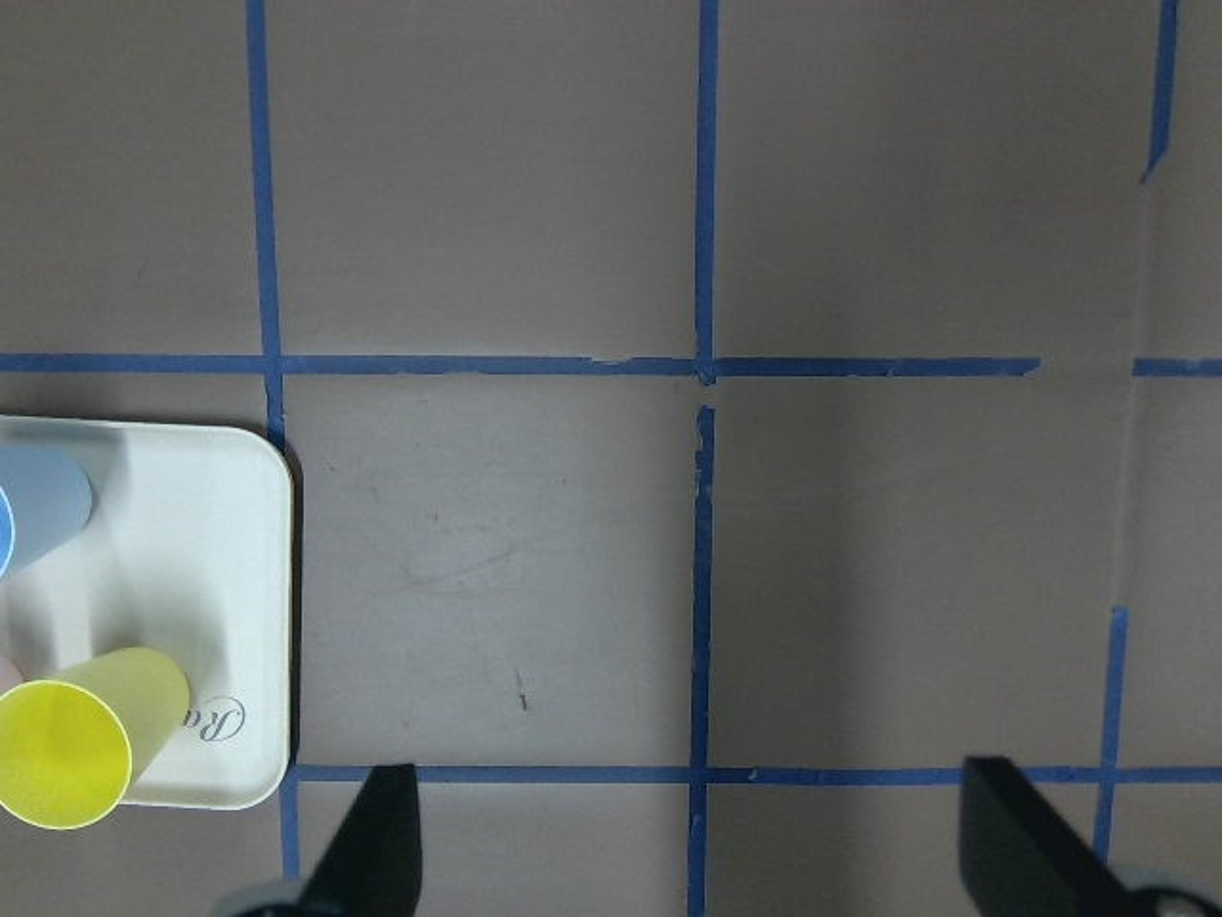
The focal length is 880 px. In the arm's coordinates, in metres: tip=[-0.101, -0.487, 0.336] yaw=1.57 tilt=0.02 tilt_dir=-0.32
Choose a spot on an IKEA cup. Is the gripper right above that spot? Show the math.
IKEA cup: at (83, 730)
Where the gripper would land: (641, 490)
Offset right in the image ≈ -0.305 m
Offset up in the image ≈ -0.124 m
Image right, in the arm's axes = (cos(yaw), sin(yaw)) = (cos(1.57), sin(1.57)) = (0.001, 1.000)
Image up, in the arm's axes = (-sin(yaw), cos(yaw)) = (-1.000, 0.001)
Move = offset right · image right + offset up · image up = -0.305 · (0.001, 1.000) + (-0.124) · (-1.000, 0.001) = (0.124, -0.305) m
New position = tip + move = (-0.101, -0.487) + (0.124, -0.305) = (0.023, -0.792) m
Length of the move = √(0.124² + (-0.305)²) = 0.329 m
Lined up (within 0.02 m)? 0.329 ≥ 0.02, so no
